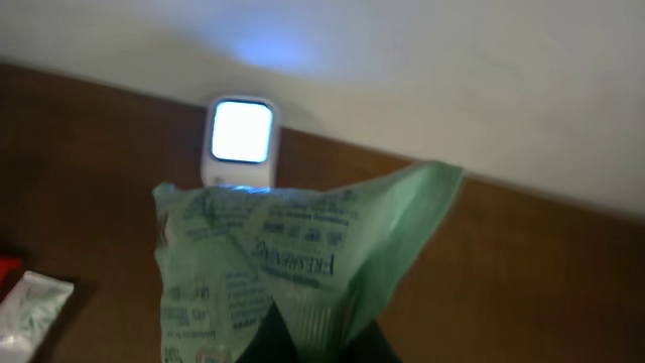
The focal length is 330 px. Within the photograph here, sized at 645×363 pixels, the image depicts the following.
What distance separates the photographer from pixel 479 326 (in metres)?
0.406

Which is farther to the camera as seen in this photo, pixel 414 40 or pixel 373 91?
pixel 373 91

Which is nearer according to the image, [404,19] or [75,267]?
[404,19]

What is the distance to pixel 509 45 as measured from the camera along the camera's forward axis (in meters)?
0.321

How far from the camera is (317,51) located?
1.290 ft

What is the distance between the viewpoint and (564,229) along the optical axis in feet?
1.568

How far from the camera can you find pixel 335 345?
7.1cm

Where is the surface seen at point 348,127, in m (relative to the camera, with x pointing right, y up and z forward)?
(0.043, 0.080, 0.496)

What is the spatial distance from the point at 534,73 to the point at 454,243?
236mm

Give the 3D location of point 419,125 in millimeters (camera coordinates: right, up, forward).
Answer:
(138, 76, 452)

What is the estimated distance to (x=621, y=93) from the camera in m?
0.331

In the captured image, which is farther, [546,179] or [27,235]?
[546,179]

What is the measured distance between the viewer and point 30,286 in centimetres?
38.1

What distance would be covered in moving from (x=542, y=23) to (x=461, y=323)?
0.341 metres

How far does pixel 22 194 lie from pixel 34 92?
0.197 m

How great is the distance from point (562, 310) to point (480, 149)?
234 mm

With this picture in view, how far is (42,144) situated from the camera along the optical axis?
0.491 meters
